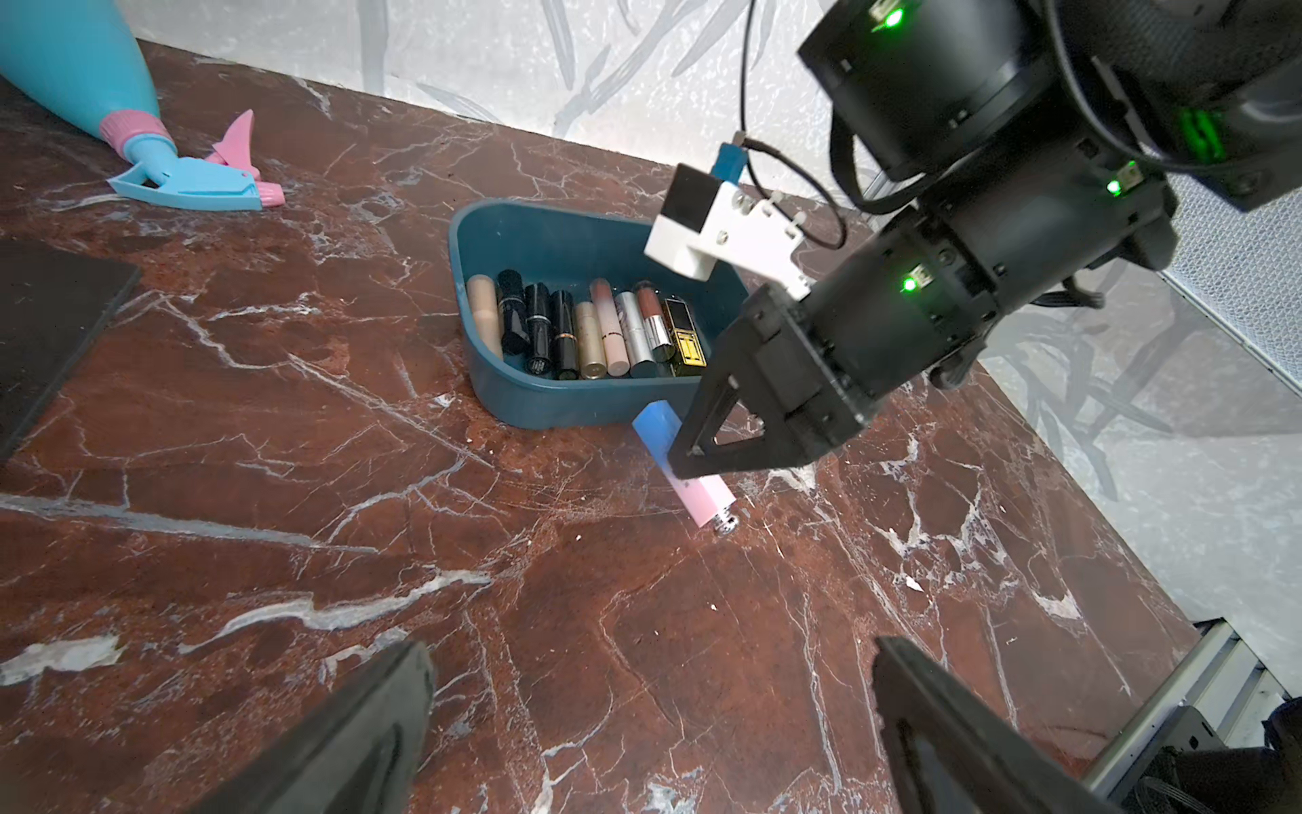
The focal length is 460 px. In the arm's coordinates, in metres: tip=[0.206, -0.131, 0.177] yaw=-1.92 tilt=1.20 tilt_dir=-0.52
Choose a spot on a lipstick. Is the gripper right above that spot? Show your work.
Lipstick: at (659, 432)
Going straight down, the gripper lands at: (509, 746)
Offset right in the image ≈ 0.048 m
Offset up in the image ≈ 0.134 m
Image right, in the arm's axes = (cos(yaw), sin(yaw)) = (cos(-1.92), sin(-1.92)) = (-0.342, -0.940)
Image up, in the arm's axes = (-sin(yaw), cos(yaw)) = (0.940, -0.342)
Move = offset right × image right + offset up × image up = 0.048 × (-0.342, -0.940) + 0.134 × (0.940, -0.342) = (0.110, -0.091) m
Target = tip + move = (0.206, -0.131) + (0.110, -0.091) = (0.316, -0.222) m
Distance to move = √(0.110² + (-0.091)²) = 0.143 m
Lined up (within 0.02 m)? 0.143 ≥ 0.02, so no
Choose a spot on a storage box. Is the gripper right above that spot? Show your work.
Storage box: at (493, 395)
Going straight down, the gripper lands at: (509, 746)
Offset right in the image ≈ -0.045 m
Offset up in the image ≈ 0.162 m
Image right, in the arm's axes = (cos(yaw), sin(yaw)) = (cos(-1.92), sin(-1.92)) = (-0.342, -0.940)
Image up, in the arm's axes = (-sin(yaw), cos(yaw)) = (0.940, -0.342)
Move = offset right × image right + offset up × image up = -0.045 × (-0.342, -0.940) + 0.162 × (0.940, -0.342) = (0.168, -0.013) m
Target = tip + move = (0.206, -0.131) + (0.168, -0.013) = (0.374, -0.144) m
Distance to move = √(0.168² + (-0.013)²) = 0.169 m
Lined up (within 0.02 m)? 0.169 ≥ 0.02, so no
